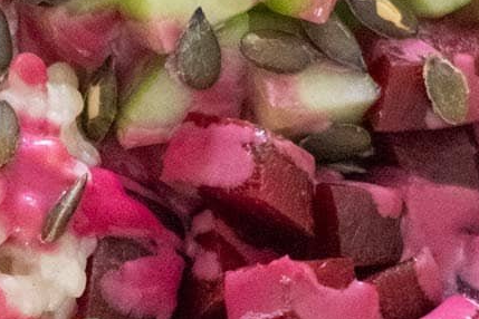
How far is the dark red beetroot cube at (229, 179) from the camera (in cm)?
56.8
